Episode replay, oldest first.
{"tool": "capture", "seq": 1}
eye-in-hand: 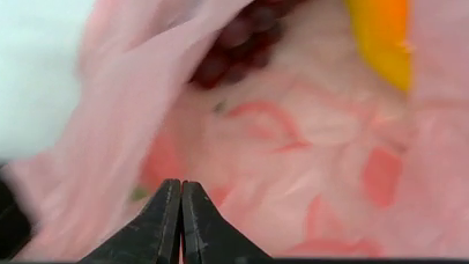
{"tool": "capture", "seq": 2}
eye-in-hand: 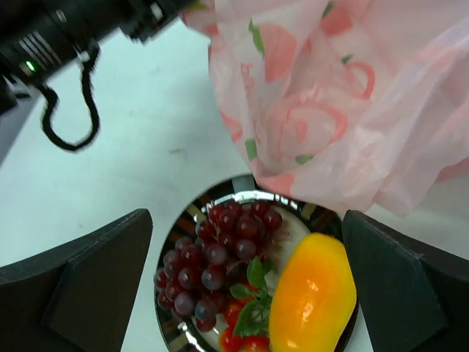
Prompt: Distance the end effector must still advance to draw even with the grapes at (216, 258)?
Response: about 0.047 meters

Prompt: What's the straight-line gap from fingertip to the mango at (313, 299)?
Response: about 0.135 meters

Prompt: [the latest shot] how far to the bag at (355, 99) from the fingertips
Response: about 0.259 meters

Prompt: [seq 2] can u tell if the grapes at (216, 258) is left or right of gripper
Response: left

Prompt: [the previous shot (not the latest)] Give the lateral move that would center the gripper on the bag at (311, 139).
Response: right 0.088 meters

